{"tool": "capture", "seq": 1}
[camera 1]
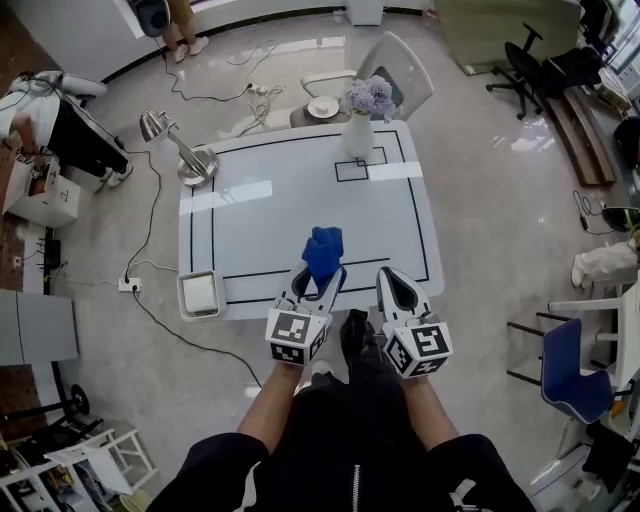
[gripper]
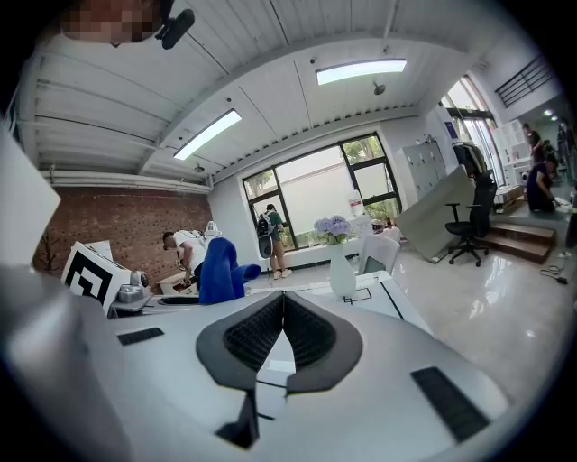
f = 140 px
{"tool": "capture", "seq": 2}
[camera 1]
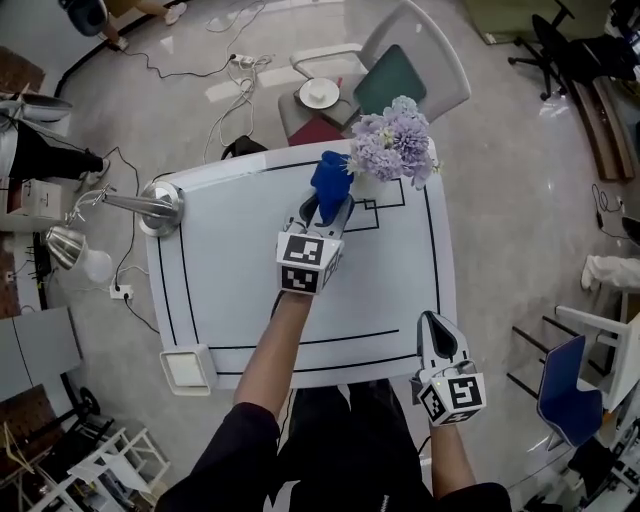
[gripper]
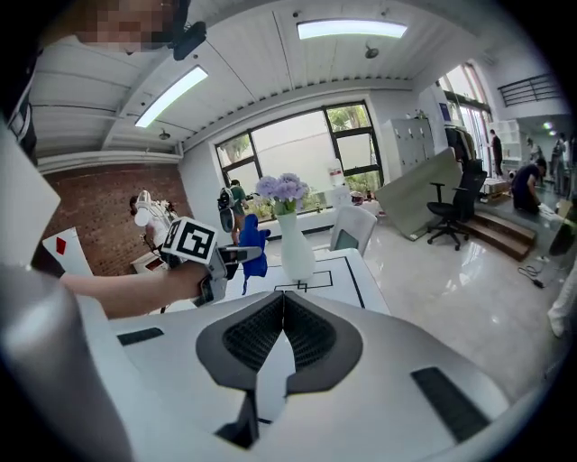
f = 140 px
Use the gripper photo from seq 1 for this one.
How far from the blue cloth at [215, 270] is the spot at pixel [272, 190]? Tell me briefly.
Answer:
~3.35 m
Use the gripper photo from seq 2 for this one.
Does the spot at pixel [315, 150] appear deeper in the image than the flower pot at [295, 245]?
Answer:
yes
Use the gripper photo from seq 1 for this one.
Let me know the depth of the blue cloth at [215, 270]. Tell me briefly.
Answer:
Maybe 0.16 m.
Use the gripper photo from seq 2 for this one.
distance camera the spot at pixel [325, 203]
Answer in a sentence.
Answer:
The spot at pixel [325, 203] sits about 3.02 m away.
